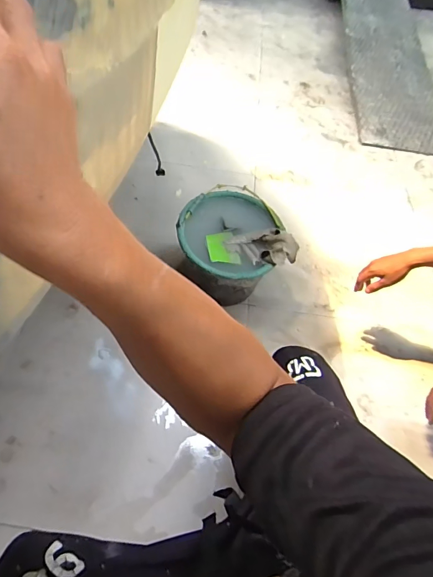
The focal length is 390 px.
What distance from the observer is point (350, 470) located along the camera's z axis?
25.2 cm

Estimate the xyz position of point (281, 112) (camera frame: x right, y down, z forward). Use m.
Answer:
(0.316, -0.867, 1.845)

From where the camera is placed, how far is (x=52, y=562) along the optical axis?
0.582m

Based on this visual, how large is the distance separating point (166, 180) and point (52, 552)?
1.125m

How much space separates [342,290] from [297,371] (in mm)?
629

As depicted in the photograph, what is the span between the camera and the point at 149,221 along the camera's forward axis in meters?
1.390

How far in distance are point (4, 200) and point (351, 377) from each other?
1.076 metres

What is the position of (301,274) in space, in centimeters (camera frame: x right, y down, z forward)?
(25.7, -5.0, 120.9)

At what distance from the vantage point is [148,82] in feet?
1.501

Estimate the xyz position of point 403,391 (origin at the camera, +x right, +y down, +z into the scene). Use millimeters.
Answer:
(474, 255, 1055)

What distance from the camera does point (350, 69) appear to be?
7.079ft

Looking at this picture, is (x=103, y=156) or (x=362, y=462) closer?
(x=362, y=462)

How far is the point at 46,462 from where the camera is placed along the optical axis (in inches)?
34.87

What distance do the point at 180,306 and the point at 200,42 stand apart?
8.161ft

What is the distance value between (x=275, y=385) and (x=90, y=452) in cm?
75.3

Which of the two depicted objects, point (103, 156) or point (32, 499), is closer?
point (103, 156)

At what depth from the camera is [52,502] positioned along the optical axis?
2.789 ft

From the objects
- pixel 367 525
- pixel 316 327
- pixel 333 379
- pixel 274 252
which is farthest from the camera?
pixel 316 327

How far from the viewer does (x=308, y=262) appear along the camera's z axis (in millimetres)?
1361

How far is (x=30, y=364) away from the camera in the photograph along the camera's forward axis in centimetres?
96.1

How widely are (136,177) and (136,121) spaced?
97.3 centimetres

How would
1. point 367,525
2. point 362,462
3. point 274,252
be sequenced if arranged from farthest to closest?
point 274,252
point 362,462
point 367,525

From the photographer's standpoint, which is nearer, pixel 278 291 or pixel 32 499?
pixel 32 499
